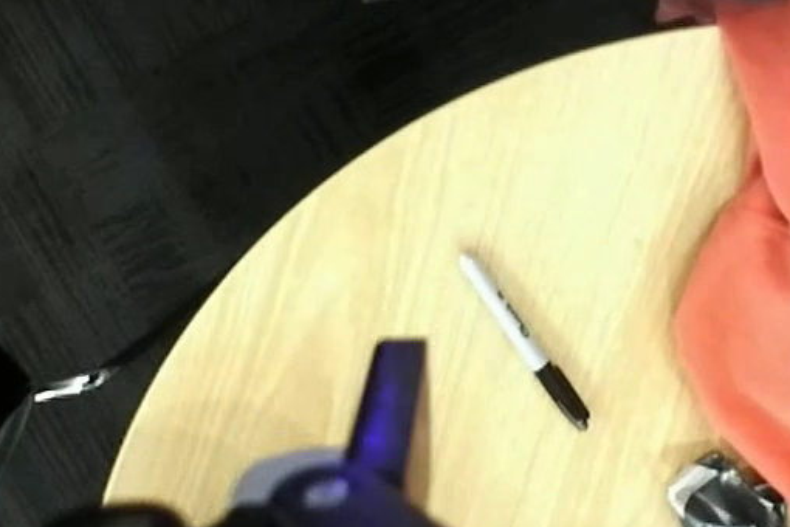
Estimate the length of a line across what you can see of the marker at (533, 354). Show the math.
Real size ~ 13.6 cm
Edges: (460, 256), (586, 425)
Size in pixels = sqrt((586 - 460)**2 + (425 - 256)**2) = 211 px
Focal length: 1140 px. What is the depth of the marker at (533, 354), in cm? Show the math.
Depth = focal length * real size / size in pixels = 1140 * 13.6 / 211 = 73.5 cm
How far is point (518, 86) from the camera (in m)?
0.672
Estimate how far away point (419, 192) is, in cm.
68.6
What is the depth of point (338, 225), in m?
0.688
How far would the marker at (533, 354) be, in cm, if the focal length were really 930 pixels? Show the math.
Depth = focal length * real size / size in pixels = 930 * 13.6 / 211 = 59.9 cm
